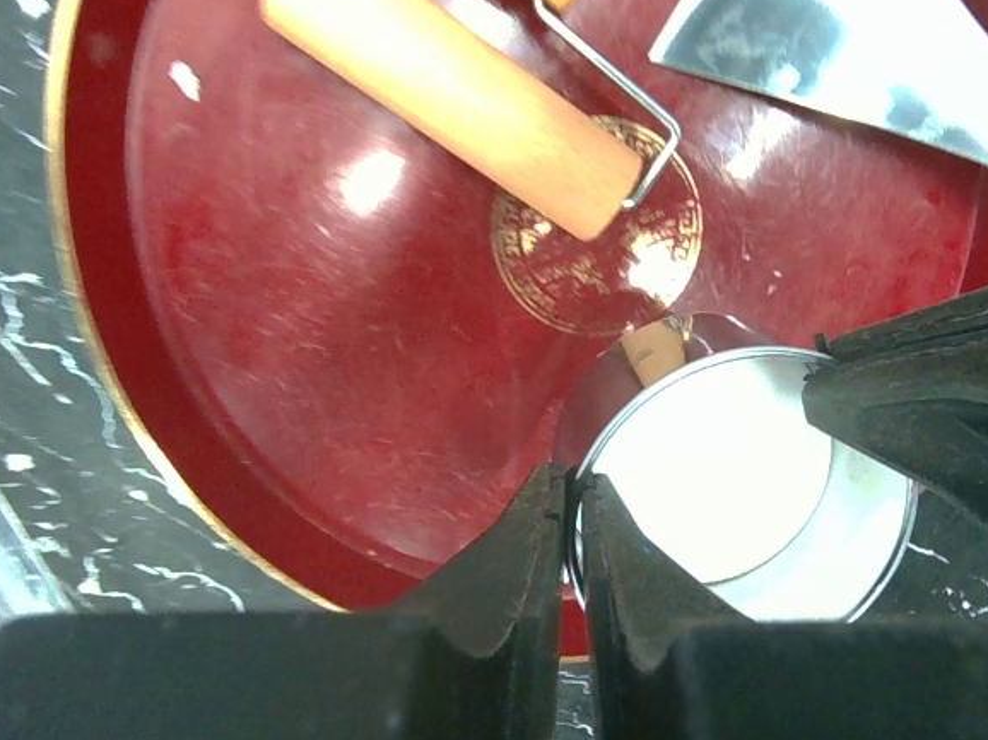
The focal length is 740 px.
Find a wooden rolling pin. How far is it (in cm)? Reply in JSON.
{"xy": [363, 21], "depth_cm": 18.4}
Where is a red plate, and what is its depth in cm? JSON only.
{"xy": [352, 318], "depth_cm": 23.7}
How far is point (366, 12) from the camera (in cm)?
18.4
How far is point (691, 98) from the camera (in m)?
0.23
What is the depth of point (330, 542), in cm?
25.6
